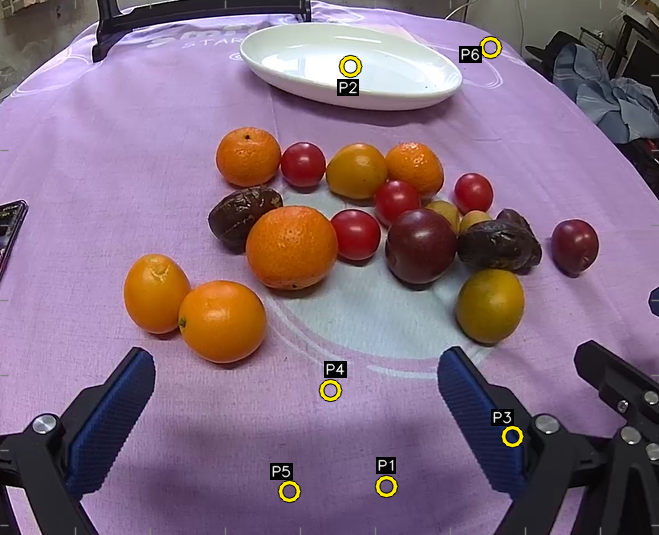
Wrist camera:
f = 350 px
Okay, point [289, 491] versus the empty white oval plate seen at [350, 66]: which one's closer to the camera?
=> Point [289, 491].
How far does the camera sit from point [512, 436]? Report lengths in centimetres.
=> 6.8 cm.
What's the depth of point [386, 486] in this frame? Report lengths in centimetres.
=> 12.8 cm.
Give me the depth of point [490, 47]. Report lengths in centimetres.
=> 50.9 cm.
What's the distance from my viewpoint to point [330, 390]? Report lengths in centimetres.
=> 15.3 cm.
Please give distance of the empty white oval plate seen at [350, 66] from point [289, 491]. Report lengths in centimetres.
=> 41.6 cm.
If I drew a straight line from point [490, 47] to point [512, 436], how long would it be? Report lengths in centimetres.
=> 68.5 cm.
